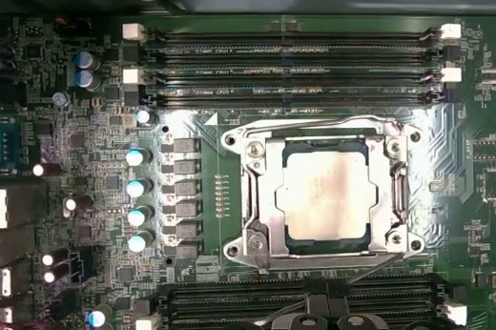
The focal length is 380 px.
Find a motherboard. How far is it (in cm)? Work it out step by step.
Location: (200, 167)
Opposite edges: (295, 15), (295, 303)
Apparent size = 303 - 15 = 288 px
Real size ≈ 14.7 cm
Depth = focal length · real size / apparent size = 380 · 14.7 / 288 = 19.4 cm
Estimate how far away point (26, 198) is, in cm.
17.0
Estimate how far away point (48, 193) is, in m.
0.186
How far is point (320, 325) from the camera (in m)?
0.110
